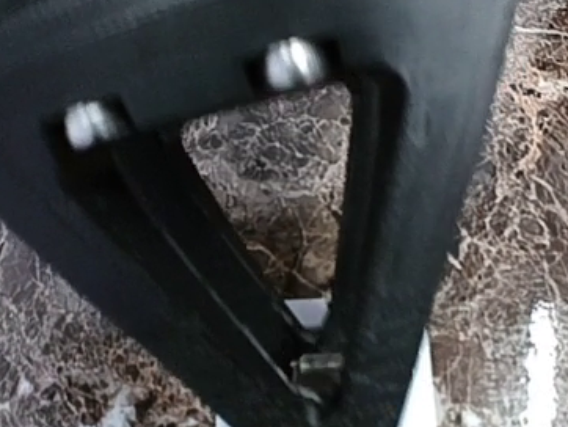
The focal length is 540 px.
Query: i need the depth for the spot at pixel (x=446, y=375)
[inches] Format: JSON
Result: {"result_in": 5.0}
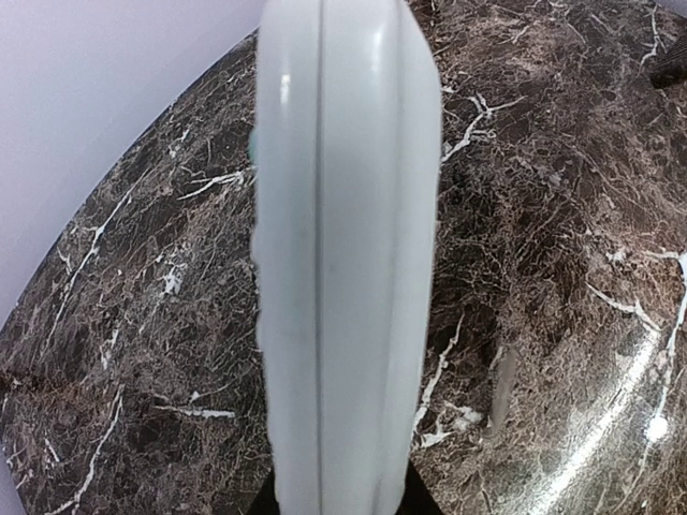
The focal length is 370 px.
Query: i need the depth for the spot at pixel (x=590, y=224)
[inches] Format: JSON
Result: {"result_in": 9.3}
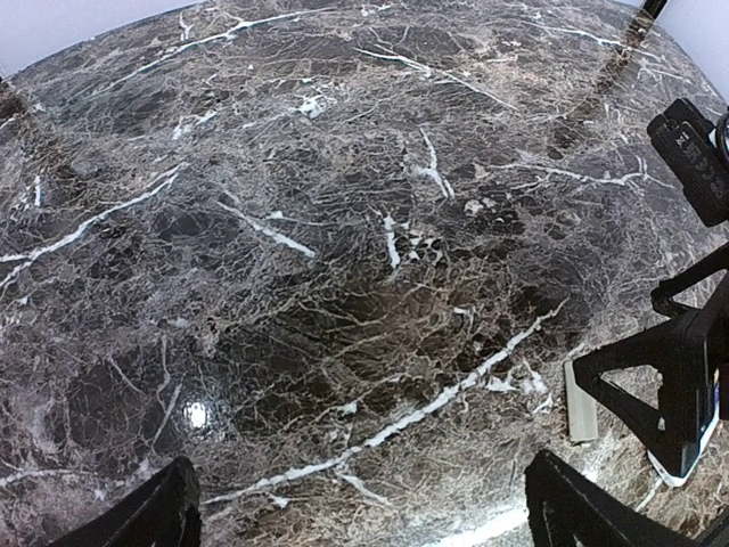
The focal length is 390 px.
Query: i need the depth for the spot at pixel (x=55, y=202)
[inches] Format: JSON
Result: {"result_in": 10.5}
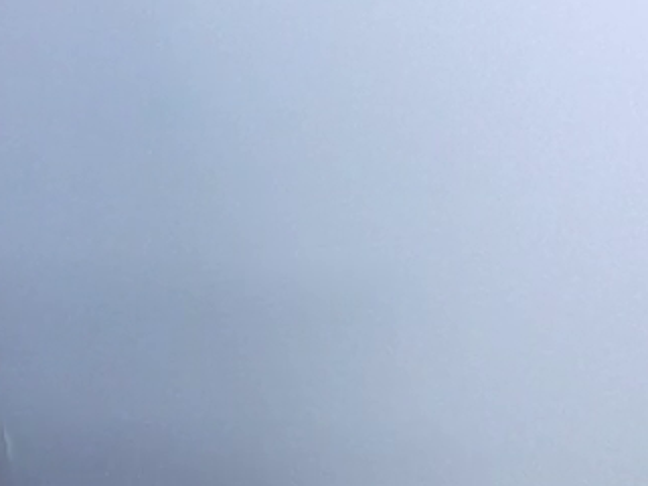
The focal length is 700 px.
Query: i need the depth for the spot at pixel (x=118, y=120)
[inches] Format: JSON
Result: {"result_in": 14.3}
